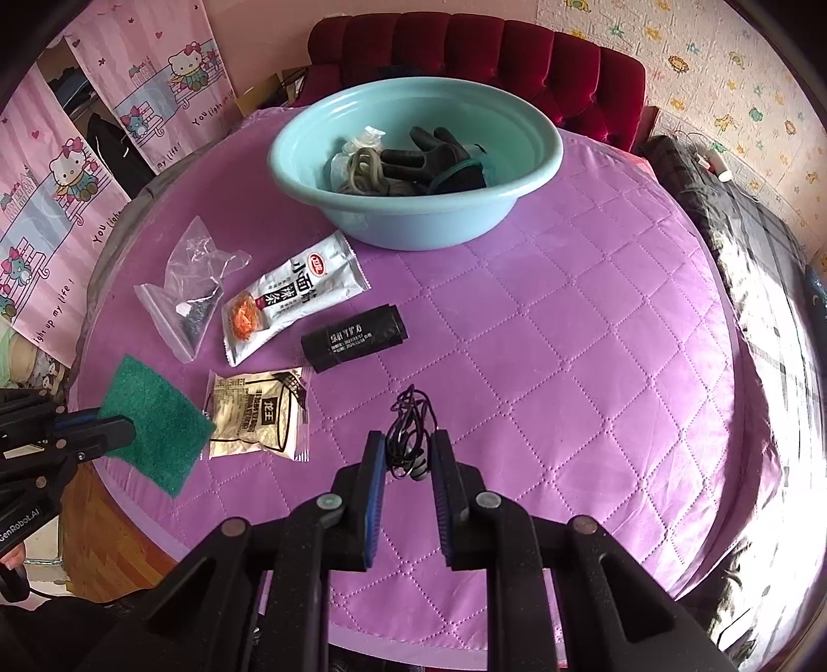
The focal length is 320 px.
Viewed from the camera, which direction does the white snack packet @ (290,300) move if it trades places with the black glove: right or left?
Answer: right
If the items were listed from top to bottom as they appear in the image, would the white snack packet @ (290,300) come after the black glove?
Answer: yes
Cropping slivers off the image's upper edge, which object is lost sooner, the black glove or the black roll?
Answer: the black glove
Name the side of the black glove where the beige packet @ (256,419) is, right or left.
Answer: left
